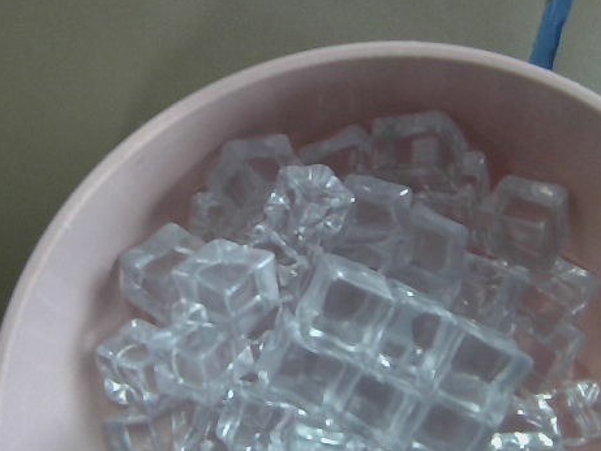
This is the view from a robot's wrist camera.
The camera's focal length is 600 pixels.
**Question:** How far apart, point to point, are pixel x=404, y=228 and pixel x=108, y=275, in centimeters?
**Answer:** That's roughly 9.5 cm.

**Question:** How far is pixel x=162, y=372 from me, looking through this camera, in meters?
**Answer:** 0.190 m, roughly.

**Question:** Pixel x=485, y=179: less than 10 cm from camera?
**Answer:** no

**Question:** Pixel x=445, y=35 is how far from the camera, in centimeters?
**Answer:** Depth: 23.5 cm.

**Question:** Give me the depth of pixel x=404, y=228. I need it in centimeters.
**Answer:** I'd estimate 19.6 cm.

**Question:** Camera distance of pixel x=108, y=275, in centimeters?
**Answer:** About 18.9 cm.

